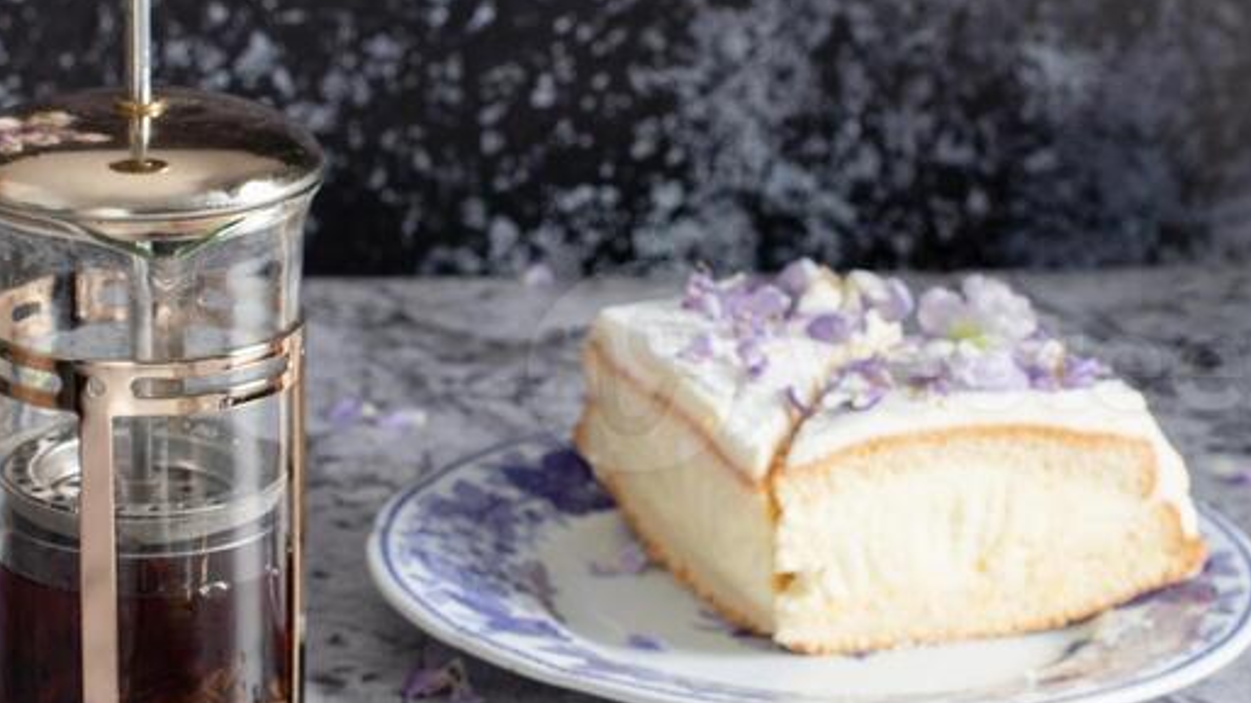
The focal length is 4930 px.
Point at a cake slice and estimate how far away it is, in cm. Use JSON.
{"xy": [882, 460], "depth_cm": 111.1}
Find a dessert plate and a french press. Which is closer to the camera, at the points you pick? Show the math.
Dessert plate: pixel (685, 657), depth: about 110.5 cm
French press: pixel (135, 417), depth: about 100.4 cm
Depths: 100.4 < 110.5
Closer: french press
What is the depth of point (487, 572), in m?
1.144
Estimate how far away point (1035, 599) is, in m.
1.133
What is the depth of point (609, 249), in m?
1.451
